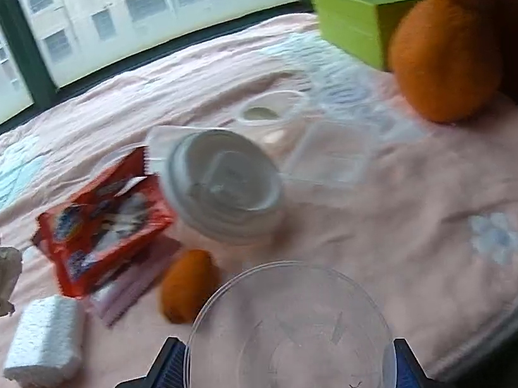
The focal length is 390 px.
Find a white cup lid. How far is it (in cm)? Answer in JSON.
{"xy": [223, 186], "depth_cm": 24.4}
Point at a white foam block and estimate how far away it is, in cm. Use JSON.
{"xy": [46, 347], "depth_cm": 20.7}
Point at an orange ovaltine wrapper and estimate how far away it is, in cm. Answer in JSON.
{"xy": [106, 224], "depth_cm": 27.0}
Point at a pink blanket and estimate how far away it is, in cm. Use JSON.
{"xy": [505, 193], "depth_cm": 25.6}
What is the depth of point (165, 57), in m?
0.67
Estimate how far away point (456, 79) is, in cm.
28.6
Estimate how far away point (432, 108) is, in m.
0.32
